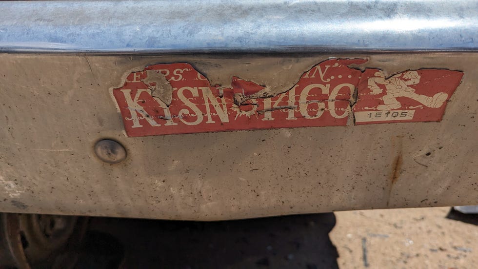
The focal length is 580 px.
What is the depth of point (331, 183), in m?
0.514
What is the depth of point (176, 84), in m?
0.442
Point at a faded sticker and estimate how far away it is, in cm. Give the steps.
Pixel: (288, 108)
Edge pixels: (117, 103), (451, 93)
Apparent span = √((451 - 117)² + (103 - 93)²) = 334 px
Real span ≈ 26.4 cm
Depth = focal length × real span / apparent span = 580 × 26.4 / 334 = 45.8 cm
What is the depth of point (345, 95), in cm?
45.2
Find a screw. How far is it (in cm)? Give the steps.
Pixel: (110, 151)
Edge pixels: (94, 146), (126, 156)
Apparent span = √((126 - 94)² + (156 - 146)²) = 34 px
Real span ≈ 2.8 cm
Depth = focal length × real span / apparent span = 580 × 2.8 / 34 = 47.8 cm
